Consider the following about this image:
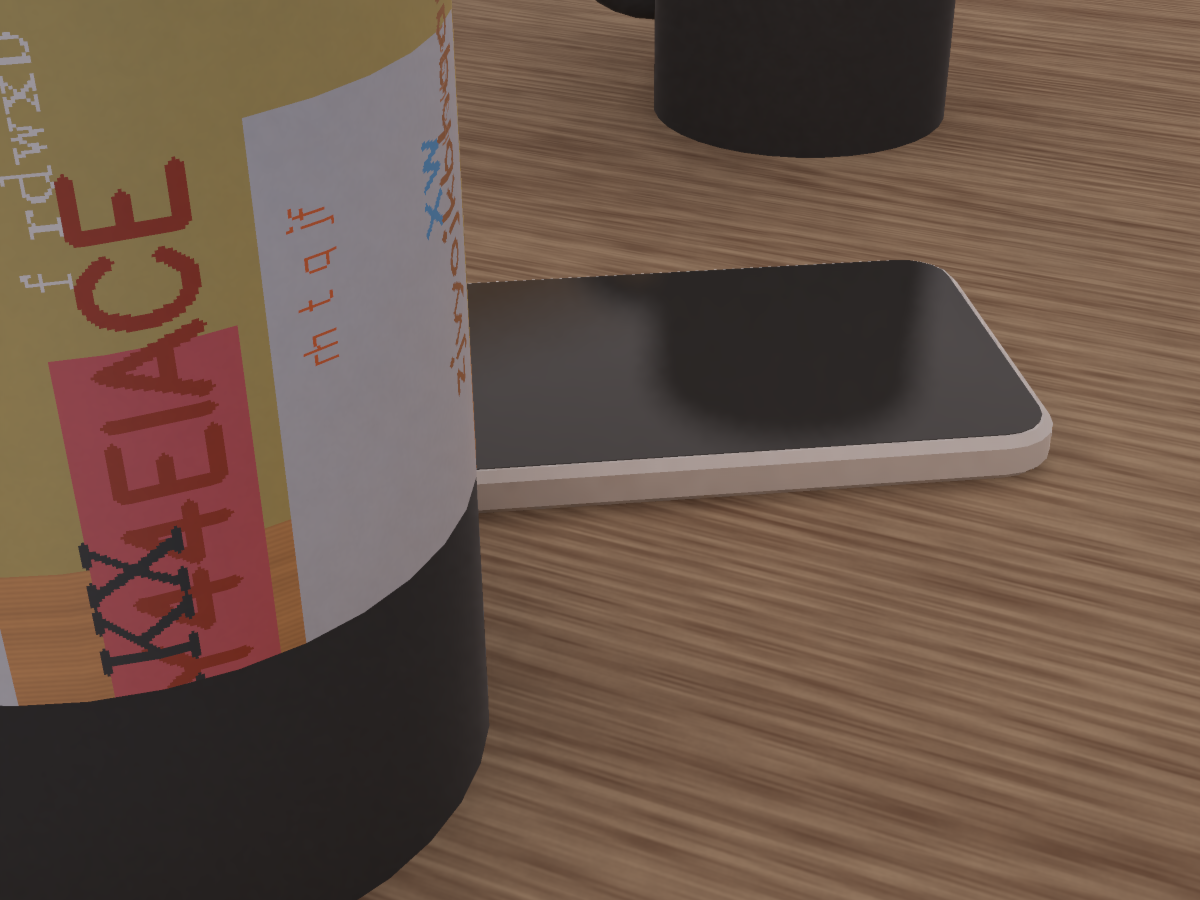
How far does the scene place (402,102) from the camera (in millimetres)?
164

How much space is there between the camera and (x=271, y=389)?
161mm

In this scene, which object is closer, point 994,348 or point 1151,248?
point 994,348

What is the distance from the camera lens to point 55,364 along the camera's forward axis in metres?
0.150

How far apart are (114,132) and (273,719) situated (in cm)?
6.8

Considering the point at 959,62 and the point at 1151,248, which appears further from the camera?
the point at 959,62

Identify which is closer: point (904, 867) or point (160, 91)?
point (160, 91)

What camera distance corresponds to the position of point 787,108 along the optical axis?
403 mm

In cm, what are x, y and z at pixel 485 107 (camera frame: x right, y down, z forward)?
(-3.0, -9.1, 44.2)

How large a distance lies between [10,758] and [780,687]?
0.106m

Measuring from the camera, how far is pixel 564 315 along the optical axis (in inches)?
12.44

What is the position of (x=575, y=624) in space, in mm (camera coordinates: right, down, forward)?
(-4, 26, 246)

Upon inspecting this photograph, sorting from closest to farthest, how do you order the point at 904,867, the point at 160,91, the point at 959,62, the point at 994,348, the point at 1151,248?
the point at 160,91
the point at 904,867
the point at 994,348
the point at 1151,248
the point at 959,62

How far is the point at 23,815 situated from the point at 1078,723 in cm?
13.5

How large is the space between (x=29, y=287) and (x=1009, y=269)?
0.815 ft

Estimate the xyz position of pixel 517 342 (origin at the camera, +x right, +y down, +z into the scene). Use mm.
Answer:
(-15, -20, 306)

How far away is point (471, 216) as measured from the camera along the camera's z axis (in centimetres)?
37.9

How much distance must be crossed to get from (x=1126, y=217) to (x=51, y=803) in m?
0.281

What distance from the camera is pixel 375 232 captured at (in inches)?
6.48

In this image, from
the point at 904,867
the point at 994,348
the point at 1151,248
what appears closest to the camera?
the point at 904,867

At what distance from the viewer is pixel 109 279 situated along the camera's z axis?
0.484ft

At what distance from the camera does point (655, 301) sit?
32.1cm

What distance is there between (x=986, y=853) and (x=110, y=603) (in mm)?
110
